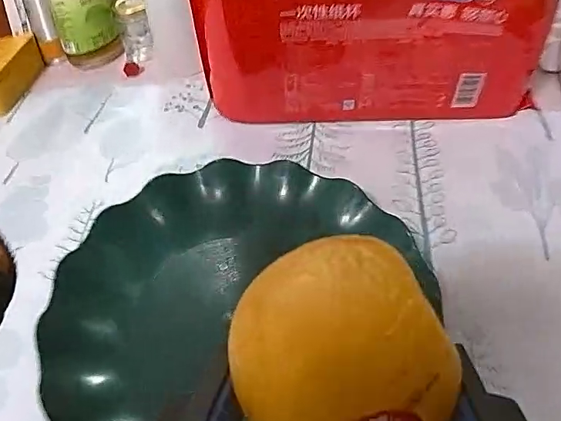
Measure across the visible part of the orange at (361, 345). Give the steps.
True span: about 4.6 cm
Edge pixels: (241, 412), (432, 306)
Span in the image = sqrt((432 - 241)^2 + (412 - 306)^2) = 218 px
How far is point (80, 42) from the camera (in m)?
0.42
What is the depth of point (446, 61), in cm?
34.2
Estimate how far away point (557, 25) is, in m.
0.43
